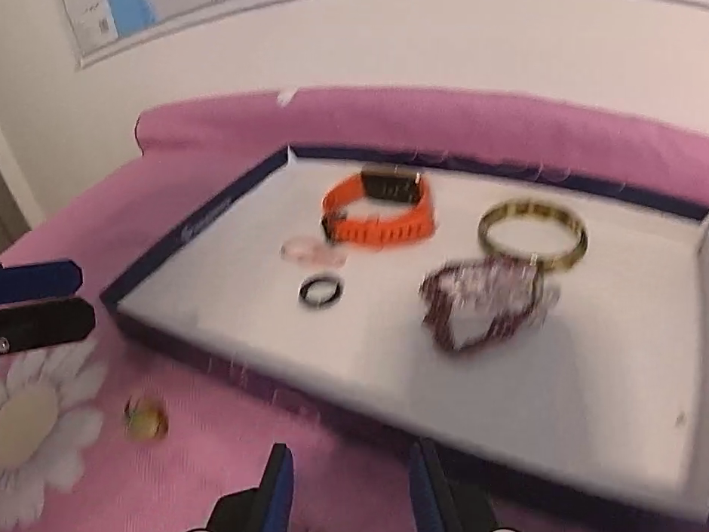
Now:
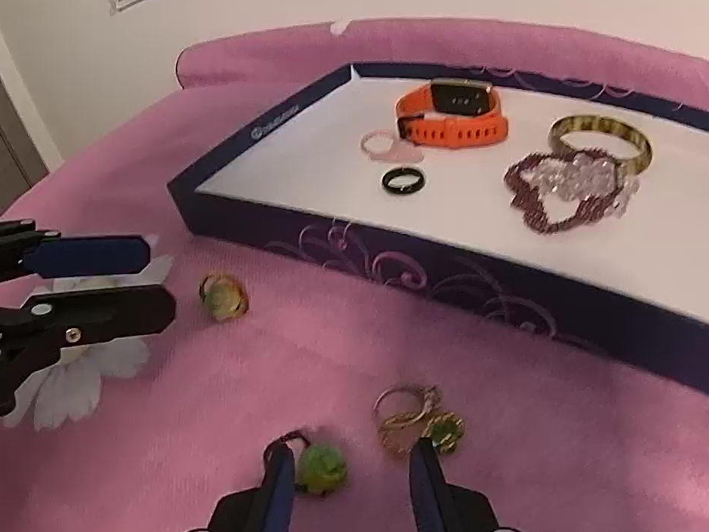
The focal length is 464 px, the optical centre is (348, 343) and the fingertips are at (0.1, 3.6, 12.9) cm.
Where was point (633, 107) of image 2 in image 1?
[572, 187]
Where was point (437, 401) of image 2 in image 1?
out of view
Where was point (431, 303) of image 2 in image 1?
[327, 437]
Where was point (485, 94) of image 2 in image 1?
[414, 184]
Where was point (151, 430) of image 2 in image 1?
out of view
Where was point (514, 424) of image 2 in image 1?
out of view
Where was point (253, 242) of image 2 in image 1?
[174, 357]
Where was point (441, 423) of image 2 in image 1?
out of view
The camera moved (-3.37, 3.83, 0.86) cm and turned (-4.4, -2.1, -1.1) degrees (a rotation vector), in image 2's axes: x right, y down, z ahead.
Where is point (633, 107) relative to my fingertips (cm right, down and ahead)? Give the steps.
In image 1: (572, 187)
Lens distortion: too large to triangulate
Depth by eye ≈ 21.4 cm
Right of the camera ≈ 17.1 cm
Down from the camera ≈ -14.2 cm
From the fingertips = (right, down, depth) − fingertips = (17.1, -14.2, 21.4) − (0.1, 3.6, 12.9) = (17.0, -17.8, 8.5) cm
Would closing now pinch that exact spot? no
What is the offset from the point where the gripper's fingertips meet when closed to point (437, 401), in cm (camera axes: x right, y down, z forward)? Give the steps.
In image 1: out of view, so can't triangulate
Depth by eye ≈ 14.8 cm
Right of the camera = (x − centre x) × depth / focal length = (437 − 348) × 14.8 / 464 = 2.8 cm
Down from the camera = (y − centre y) × depth / focal length = (401 − 343) × 14.8 / 464 = 1.9 cm
From the fingertips = (right, down, depth) − fingertips = (2.8, 1.9, 14.8) − (0.1, 3.6, 12.9) = (2.7, -1.7, 1.9) cm
Would closing now pinch that exact spot? no
